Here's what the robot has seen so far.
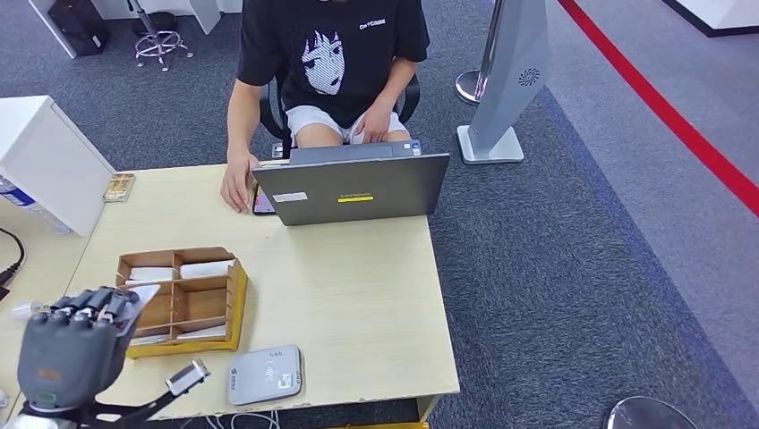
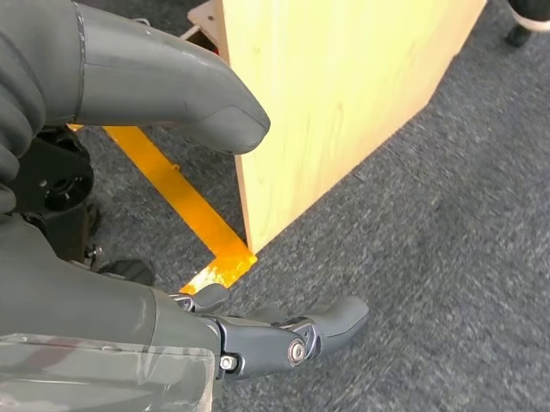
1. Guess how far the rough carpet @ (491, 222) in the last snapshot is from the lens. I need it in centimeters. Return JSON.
{"result_cm": 80.1}
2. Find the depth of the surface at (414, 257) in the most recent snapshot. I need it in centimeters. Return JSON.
{"result_cm": 76.1}
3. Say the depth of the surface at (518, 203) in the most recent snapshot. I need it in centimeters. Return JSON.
{"result_cm": 82.5}
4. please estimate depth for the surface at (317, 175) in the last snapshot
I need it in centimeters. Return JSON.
{"result_cm": 69.3}
